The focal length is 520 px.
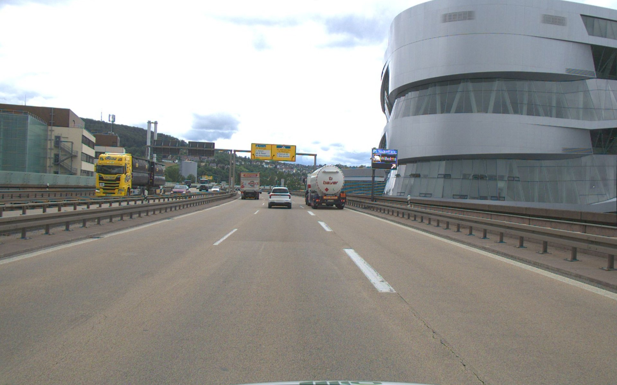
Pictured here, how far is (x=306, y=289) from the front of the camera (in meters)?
8.07

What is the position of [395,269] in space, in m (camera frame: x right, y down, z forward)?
(1.60, 1.50, 10.17)

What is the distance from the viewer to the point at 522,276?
31.0 feet

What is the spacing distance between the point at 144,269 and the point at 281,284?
2.90 m

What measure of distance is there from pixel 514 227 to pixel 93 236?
1221 cm

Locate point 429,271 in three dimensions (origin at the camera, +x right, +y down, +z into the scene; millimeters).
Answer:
(2222, 1508, 9952)

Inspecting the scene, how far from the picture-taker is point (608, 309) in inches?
270

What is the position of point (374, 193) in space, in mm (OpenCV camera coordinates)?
(4929, 331, 42267)

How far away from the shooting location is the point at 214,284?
8.30 meters

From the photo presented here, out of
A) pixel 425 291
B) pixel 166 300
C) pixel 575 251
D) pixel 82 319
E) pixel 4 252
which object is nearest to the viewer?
pixel 82 319

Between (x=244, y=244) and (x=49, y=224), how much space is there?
18.7 feet

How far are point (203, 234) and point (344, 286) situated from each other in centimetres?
999

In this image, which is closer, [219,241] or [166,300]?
[166,300]

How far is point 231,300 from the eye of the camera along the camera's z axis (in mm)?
7114

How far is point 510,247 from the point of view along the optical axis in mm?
13697

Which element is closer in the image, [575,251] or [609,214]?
[609,214]

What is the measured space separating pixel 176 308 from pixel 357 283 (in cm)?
319

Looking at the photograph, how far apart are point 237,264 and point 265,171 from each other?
58949 millimetres

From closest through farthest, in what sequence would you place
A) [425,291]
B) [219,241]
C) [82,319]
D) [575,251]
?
[82,319]
[425,291]
[575,251]
[219,241]

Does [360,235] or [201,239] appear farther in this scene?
[360,235]

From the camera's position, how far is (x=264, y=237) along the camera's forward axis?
1649 centimetres

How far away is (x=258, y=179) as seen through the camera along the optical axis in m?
69.1

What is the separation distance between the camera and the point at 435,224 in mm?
22206
